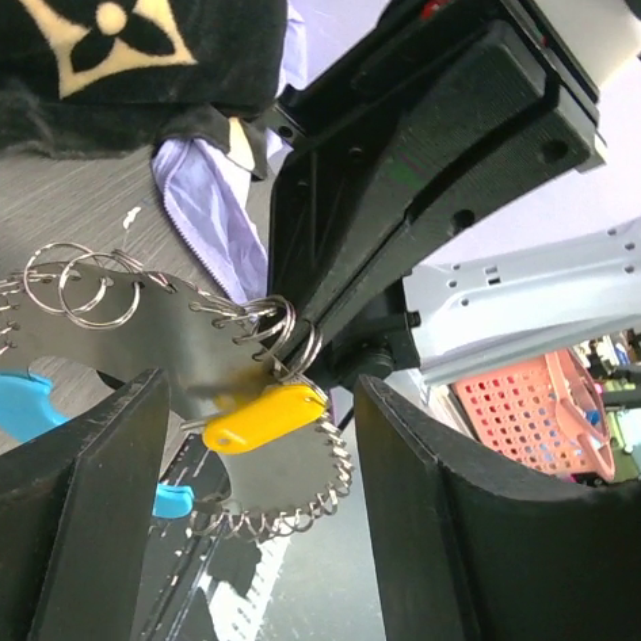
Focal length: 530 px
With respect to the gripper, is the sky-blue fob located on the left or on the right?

Left

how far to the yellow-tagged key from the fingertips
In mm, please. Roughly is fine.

40 mm

